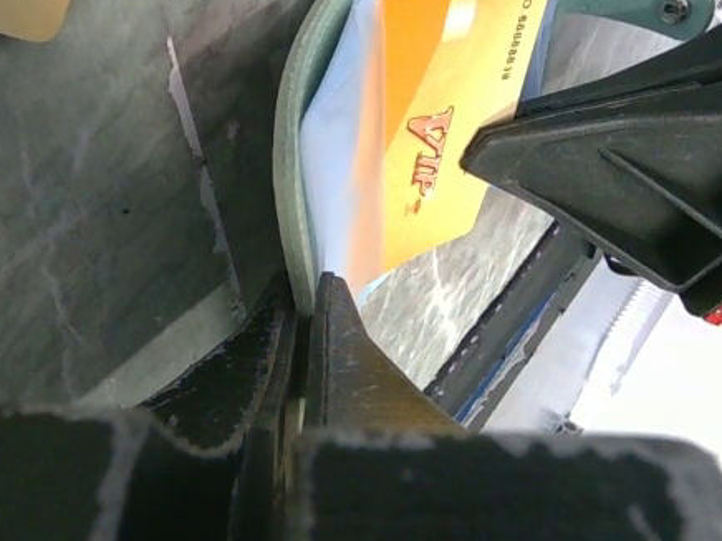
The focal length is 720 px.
Input: Tell me how far the end effector's fingertips are from the pinched orange card at (461,19).
Output: roughly 68 millimetres
